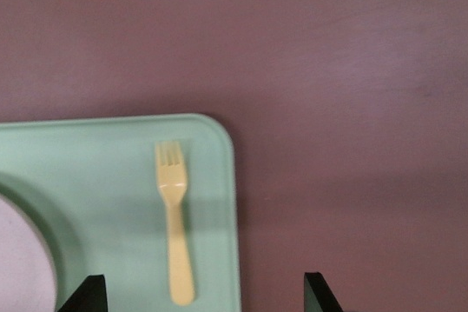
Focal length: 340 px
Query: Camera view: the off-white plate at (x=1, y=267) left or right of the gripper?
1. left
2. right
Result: 1
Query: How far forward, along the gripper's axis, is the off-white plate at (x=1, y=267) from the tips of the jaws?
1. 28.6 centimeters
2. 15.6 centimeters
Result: 2
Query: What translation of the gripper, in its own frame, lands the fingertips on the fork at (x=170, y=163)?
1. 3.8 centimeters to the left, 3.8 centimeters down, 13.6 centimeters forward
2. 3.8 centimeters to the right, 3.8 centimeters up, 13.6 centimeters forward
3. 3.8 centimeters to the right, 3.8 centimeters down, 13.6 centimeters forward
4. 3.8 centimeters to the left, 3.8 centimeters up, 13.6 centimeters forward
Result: 4
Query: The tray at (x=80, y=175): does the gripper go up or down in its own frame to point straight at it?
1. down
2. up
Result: 2
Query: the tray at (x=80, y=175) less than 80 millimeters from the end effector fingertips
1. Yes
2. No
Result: 2
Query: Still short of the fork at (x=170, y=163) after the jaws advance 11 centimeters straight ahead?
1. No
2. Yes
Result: 2
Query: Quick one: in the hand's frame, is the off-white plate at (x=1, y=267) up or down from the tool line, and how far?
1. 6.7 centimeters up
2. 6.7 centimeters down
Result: 2
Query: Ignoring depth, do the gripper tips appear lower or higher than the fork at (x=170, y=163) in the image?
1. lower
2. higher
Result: 1
